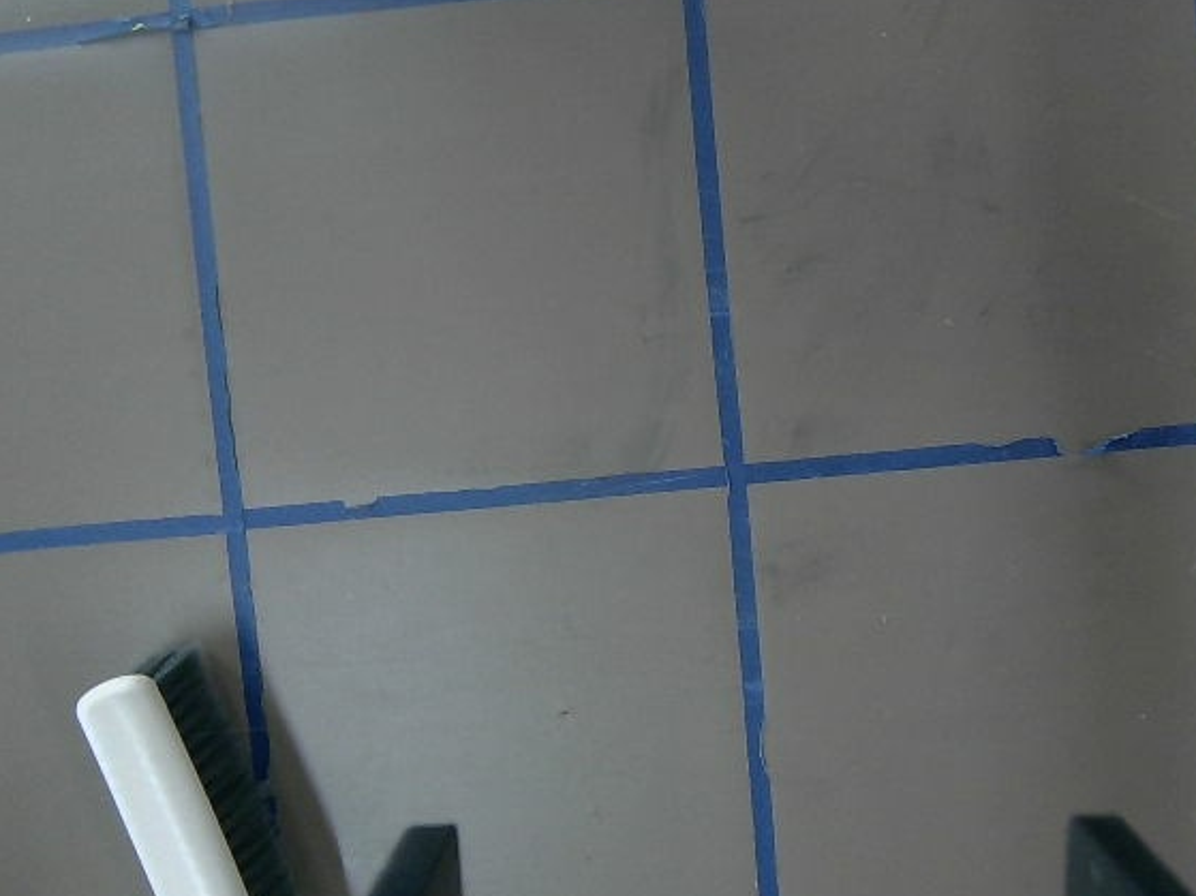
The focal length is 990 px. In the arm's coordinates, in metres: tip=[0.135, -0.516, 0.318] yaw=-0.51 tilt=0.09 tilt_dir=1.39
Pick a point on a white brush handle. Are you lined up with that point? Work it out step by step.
White brush handle: pixel (127, 719)
Where the gripper would land: (733, 599)
Error right in the image ≈ -0.264 m
Error up in the image ≈ -0.041 m
Image right, in the arm's axes = (cos(yaw), sin(yaw)) = (cos(-0.51), sin(-0.51)) = (0.873, -0.488)
Image up, in the arm's axes = (-sin(yaw), cos(yaw)) = (0.488, 0.873)
Move = error right · image right + error up · image up = -0.264 · (0.873, -0.488) + (-0.041) · (0.488, 0.873) = (-0.250, 0.093) m
New position = tip + move = (0.135, -0.516) + (-0.250, 0.093) = (-0.115, -0.423) m
Length of the move = √((-0.250)² + 0.093²) = 0.267 m
Lined up (within 0.02 m)? 0.267 ≥ 0.02, so no
